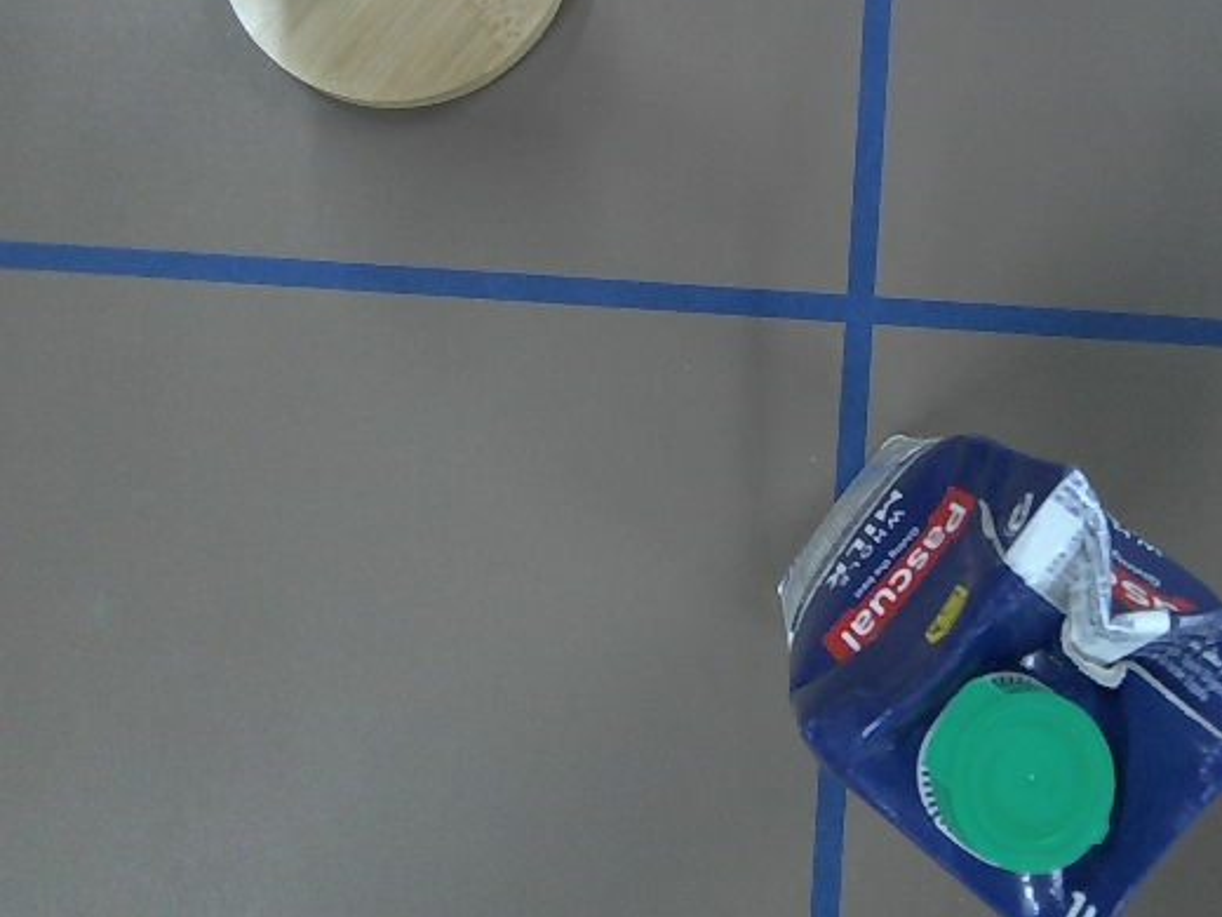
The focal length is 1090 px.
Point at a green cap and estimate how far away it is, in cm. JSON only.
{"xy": [1016, 774], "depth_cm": 18.4}
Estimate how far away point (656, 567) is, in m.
0.380
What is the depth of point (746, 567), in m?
0.380
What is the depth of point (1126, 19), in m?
0.391
